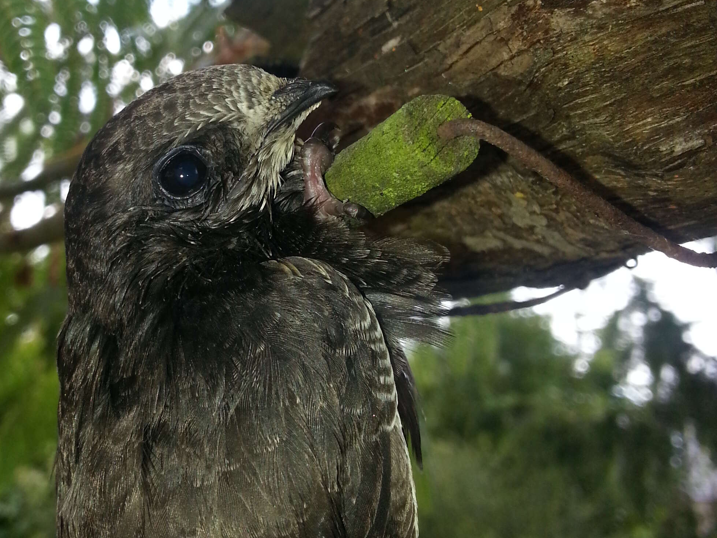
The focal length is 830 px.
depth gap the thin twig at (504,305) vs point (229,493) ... 3.7 centimetres
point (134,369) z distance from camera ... 13.0 centimetres
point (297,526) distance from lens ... 11.7 centimetres
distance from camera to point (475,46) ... 12.0 centimetres
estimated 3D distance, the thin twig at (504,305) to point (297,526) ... 6.0 centimetres
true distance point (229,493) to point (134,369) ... 2.5 centimetres
